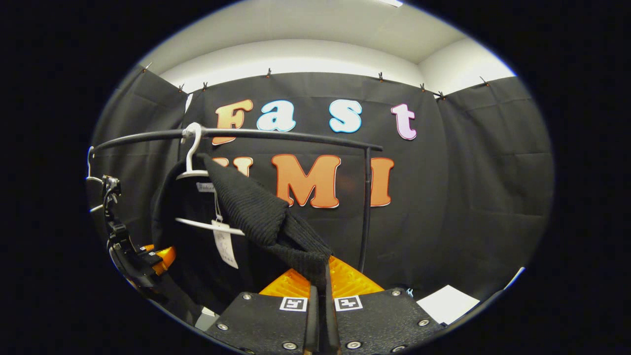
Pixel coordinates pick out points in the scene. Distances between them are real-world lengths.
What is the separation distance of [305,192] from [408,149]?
73.4cm

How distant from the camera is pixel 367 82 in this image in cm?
90.2

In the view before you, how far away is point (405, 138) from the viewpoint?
2.902ft

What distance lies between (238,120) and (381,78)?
1137mm

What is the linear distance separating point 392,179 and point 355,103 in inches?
24.12

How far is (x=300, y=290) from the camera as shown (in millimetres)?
80

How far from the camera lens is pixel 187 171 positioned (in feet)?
0.693

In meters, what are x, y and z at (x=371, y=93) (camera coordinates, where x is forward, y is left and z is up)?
(0.899, -0.390, 0.705)

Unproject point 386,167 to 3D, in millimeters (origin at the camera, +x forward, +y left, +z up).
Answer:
(885, -425, 92)

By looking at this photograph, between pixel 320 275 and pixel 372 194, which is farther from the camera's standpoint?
pixel 372 194

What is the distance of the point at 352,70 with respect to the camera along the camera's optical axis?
3.011ft

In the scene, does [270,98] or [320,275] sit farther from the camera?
[270,98]

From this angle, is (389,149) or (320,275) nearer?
(320,275)

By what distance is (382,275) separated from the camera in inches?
34.13

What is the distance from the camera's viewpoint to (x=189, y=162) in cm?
21.1

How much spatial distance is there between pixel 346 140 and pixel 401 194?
70.8 centimetres

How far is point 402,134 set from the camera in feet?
2.906

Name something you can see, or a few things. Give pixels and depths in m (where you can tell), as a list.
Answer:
- upright post [366, 207]: 0.439 m
- rail [276, 134]: 0.294 m
- hanger [195, 148]
